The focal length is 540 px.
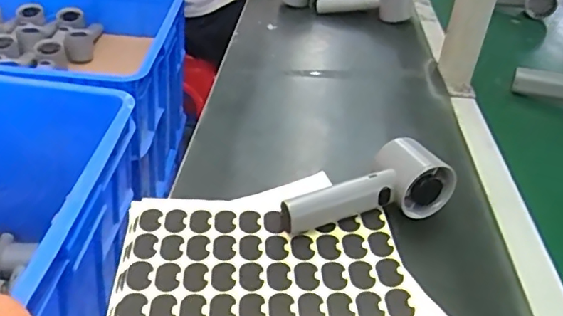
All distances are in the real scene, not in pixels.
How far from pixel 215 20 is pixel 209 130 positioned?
750 mm

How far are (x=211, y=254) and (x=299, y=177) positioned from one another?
5.25 inches

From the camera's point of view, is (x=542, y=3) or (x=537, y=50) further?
(x=542, y=3)

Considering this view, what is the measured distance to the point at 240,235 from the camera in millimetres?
472

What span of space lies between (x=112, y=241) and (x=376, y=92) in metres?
0.437

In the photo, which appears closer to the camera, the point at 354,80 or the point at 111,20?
the point at 354,80

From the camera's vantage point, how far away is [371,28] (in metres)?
0.910

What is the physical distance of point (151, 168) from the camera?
40.39 inches

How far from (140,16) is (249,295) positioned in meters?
0.972

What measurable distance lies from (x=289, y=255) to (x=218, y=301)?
0.242 ft

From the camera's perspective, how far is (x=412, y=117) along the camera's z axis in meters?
0.679

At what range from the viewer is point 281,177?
0.538m

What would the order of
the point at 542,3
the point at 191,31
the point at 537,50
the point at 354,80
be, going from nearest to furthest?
the point at 354,80 → the point at 537,50 → the point at 542,3 → the point at 191,31

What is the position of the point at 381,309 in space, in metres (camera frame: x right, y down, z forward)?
(0.074, 0.113, 0.410)

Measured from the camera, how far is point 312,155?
581 millimetres

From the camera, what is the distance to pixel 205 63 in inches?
54.73

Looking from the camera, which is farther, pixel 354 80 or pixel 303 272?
pixel 354 80

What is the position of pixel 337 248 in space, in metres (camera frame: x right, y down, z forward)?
(0.048, 0.076, 0.464)

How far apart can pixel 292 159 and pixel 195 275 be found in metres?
0.184

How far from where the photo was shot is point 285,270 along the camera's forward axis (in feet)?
1.453

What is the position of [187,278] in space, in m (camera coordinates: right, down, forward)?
(-0.075, 0.096, 0.430)

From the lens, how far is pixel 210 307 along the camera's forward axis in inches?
16.07

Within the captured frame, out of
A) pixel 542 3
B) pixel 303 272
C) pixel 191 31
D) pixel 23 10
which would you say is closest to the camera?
pixel 303 272
